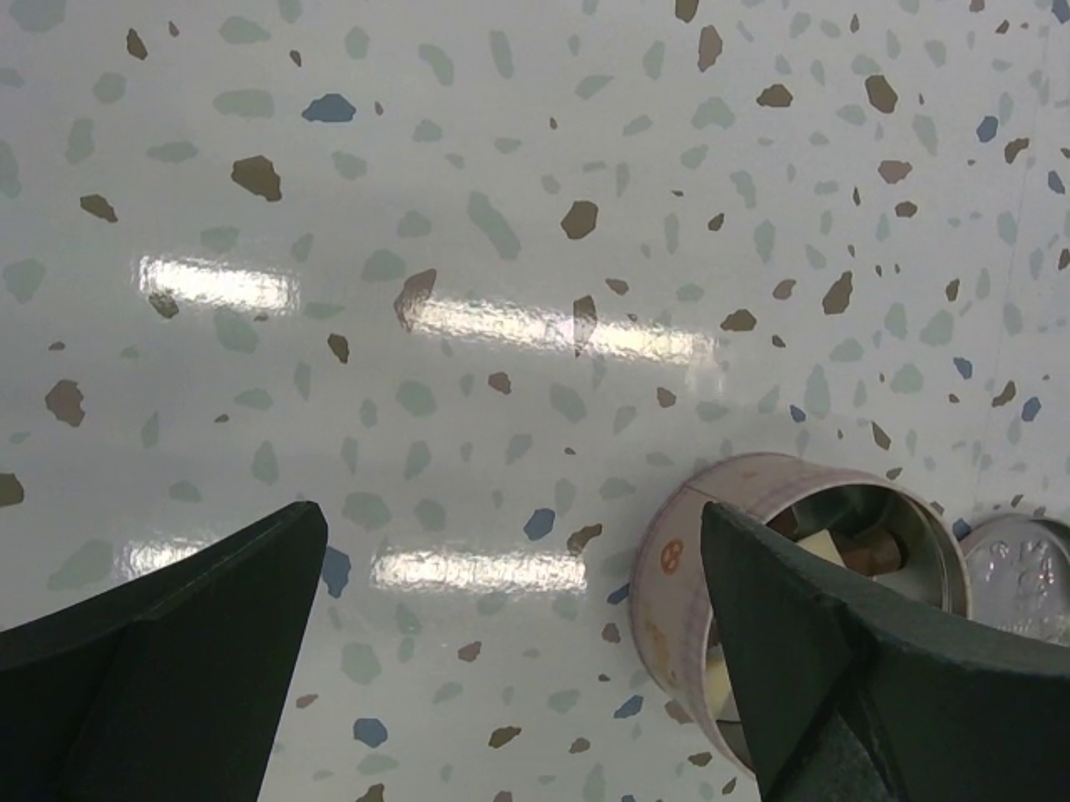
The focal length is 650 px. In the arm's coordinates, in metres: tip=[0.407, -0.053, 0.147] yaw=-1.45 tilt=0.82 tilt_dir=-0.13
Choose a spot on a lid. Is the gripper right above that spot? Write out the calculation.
Lid: pixel (1015, 552)
Where the gripper would land: (441, 448)
Gap right in the picture ≈ 0.329 m
Gap up in the picture ≈ -0.069 m
Picture right, in the arm's axes = (cos(yaw), sin(yaw)) = (cos(-1.45), sin(-1.45)) = (0.121, -0.993)
Picture up, in the arm's axes = (-sin(yaw), cos(yaw)) = (0.993, 0.121)
Move = gap right * picture right + gap up * picture up = 0.329 * (0.121, -0.993) + (-0.069) * (0.993, 0.121) = (-0.029, -0.335) m
New position = tip + move = (0.407, -0.053) + (-0.029, -0.335) = (0.378, -0.388) m
Length of the move = sqrt((-0.029)^2 + (-0.335)^2) = 0.336 m
Lined up (within 0.02 m)? 0.336 >= 0.02, so no
